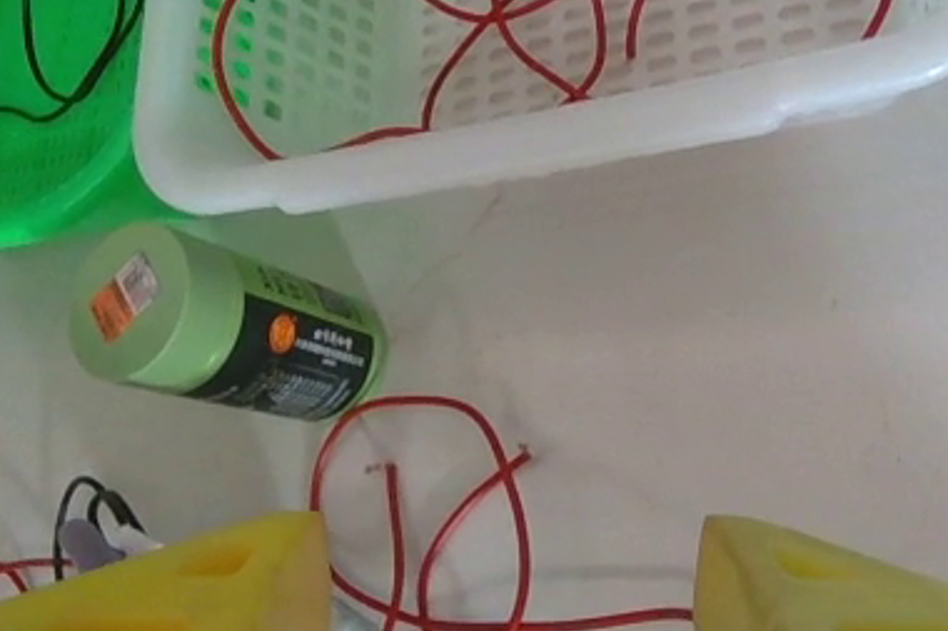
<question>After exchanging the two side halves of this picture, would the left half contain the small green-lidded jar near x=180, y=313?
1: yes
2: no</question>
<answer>2</answer>
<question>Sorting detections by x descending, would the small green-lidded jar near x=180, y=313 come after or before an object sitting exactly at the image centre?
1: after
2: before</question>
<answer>1</answer>
